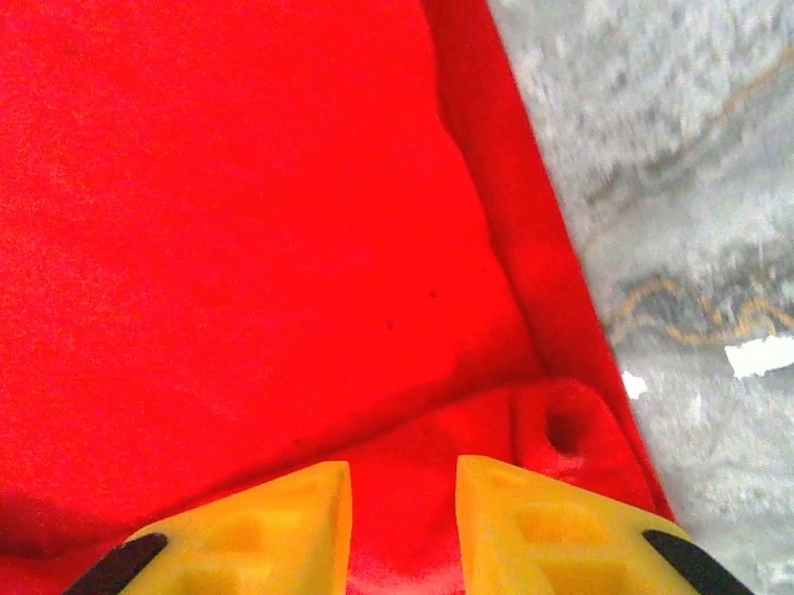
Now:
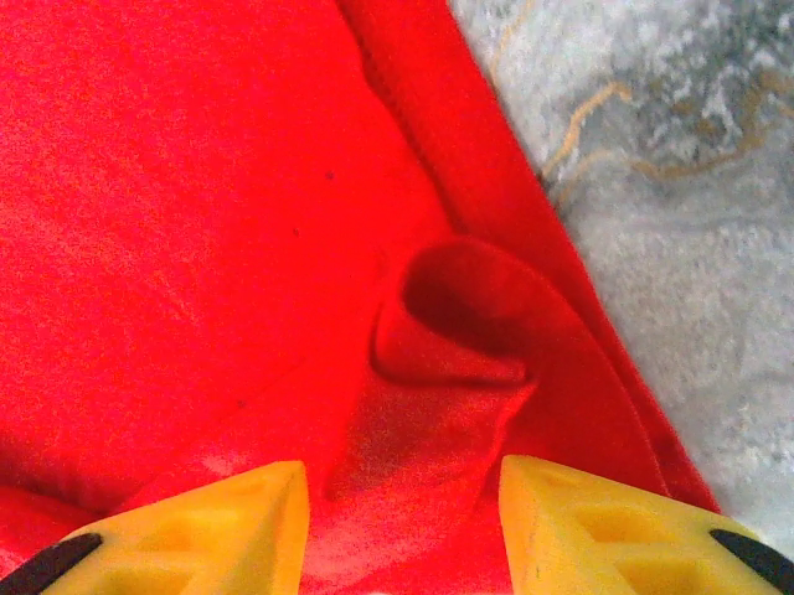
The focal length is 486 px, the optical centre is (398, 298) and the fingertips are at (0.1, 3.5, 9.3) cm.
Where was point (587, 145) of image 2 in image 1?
[638, 312]
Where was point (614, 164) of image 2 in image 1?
[654, 327]
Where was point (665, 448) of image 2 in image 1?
[656, 501]
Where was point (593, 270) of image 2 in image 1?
[628, 387]
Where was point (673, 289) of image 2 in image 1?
[677, 406]
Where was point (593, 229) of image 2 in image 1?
[633, 363]
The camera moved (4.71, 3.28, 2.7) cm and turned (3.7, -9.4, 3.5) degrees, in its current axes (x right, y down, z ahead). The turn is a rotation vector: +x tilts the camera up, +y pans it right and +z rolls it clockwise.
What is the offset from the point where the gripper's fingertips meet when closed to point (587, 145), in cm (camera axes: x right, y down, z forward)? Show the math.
Match in image 1: (638, 312)
Lens distortion: small
Without the rotation = (638, 312) rotated by (-3.7, 9.4, -3.5) degrees = (749, 328)
Parallax in y = 328 - 145 = 183 px
Pixels from centre = 328 - 298 = 30 px
Depth = (focal length · move down - pixels from centre · move ahead) / parallax = (486 · 3.28 - 30 · 2.7) / 183 = (1594.08 - 81) / 183 = 1513.08 / 183 = 8.3 cm
Right of the camera = (x - centre x) · depth / focal length = (587 - 398) · 8.3 / 486 = 3.2 cm
Down from the camera = (y - centre y) · depth / focal length = (145 - 298) · 8.3 / 486 = -2.6 cm
From the fingertips = (right, down, depth) - fingertips = (3.2, -2.6, 8.3) - (0.1, 3.5, 9.3) = (3.1, -6.1, -1.0) cm
Between the fingers? no
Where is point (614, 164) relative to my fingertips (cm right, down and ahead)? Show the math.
Match in image 1: (654, 327)
Lens distortion: small
Without the rotation = (654, 327) rotated by (-3.7, 9.4, -3.5) degrees = (771, 344)
Parallax in y = 344 - 164 = 180 px
Pixels from centre = 344 - 298 = 46 px
Depth = (focal length · move down - pixels from centre · move ahead) / parallax = (486 · 3.28 - 46 · 2.7) / 180 = (1594.08 - 124.2) / 180 = 1469.88 / 180 = 8.2 cm
Right of the camera = (x - centre x) · depth / focal length = (614 - 398) · 8.2 / 486 = 3.6 cm
Down from the camera = (y - centre y) · depth / focal length = (164 - 298) · 8.2 / 486 = -2.3 cm
From the fingertips = (right, down, depth) - fingertips = (3.6, -2.3, 8.2) - (0.1, 3.5, 9.3) = (3.5, -5.8, -1.1) cm
Between the fingers? no
